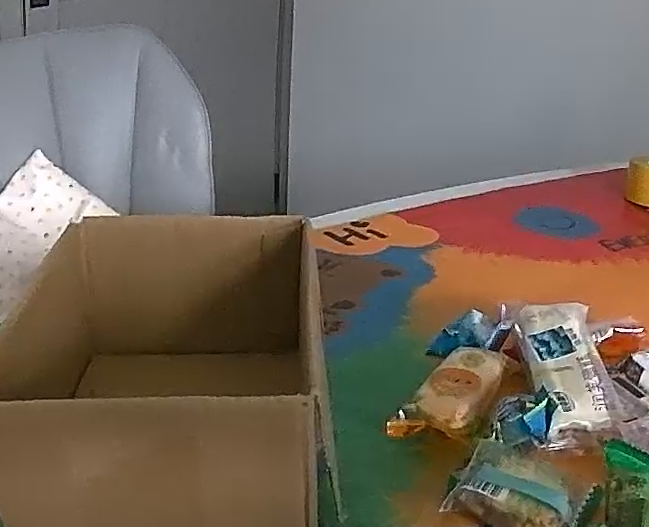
Which is further off, point [365, 170] or point [350, 238]? Reply in plain English.
Answer:
Looks like point [365, 170].
What's the depth of point [543, 353] in this frame (centimeters)? Reply in plain English.
Answer:
The depth is 46 centimeters.
i need the depth for point [321, 43]
(Unit: centimeters) Reply in plain English.
Answer:
Point [321, 43] sits about 214 centimeters away.
Find the depth of point [293, 163]. (Unit: centimeters) Reply in plain English.
Answer:
239 centimeters from the camera.
distance camera point [537, 215]
(Unit: centimeters) Reply in plain English.
Answer:
I'd estimate 80 centimeters.
